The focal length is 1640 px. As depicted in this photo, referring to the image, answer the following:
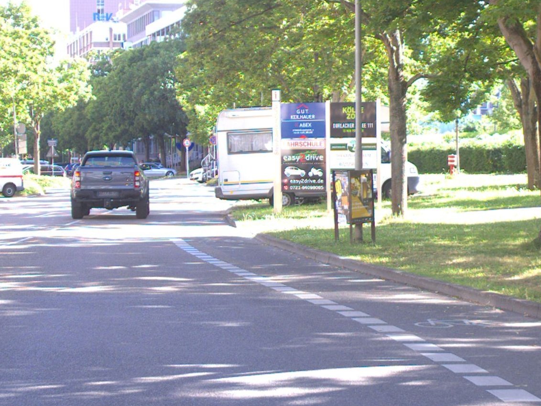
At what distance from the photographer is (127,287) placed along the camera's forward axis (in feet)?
65.3

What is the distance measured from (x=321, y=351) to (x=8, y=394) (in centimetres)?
328

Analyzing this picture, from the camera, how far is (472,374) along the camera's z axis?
1169cm

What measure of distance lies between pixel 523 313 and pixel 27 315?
495 cm

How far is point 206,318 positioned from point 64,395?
5281 mm

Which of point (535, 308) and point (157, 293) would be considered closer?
point (535, 308)

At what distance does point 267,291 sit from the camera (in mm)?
19419

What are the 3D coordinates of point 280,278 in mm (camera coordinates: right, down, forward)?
(134, 988, 21708)

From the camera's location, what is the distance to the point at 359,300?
1803cm

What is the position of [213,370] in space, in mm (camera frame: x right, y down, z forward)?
(-412, 1200, 11829)

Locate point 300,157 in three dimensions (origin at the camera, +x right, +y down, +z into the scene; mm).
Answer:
(776, -1146, 41696)

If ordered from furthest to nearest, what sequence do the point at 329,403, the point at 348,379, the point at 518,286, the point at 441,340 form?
the point at 518,286 → the point at 441,340 → the point at 348,379 → the point at 329,403

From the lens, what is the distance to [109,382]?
36.8ft

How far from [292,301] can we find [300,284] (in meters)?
3.07

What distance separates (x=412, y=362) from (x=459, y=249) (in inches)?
528

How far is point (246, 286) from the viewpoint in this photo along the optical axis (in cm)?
2022

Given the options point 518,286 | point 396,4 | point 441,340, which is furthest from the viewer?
point 396,4

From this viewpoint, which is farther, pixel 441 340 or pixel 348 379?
pixel 441 340

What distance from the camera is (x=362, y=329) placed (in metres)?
14.9

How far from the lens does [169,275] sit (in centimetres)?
2196

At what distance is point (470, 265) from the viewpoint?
2225 centimetres

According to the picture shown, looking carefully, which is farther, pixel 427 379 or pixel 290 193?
pixel 290 193

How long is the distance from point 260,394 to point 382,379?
1.25 m
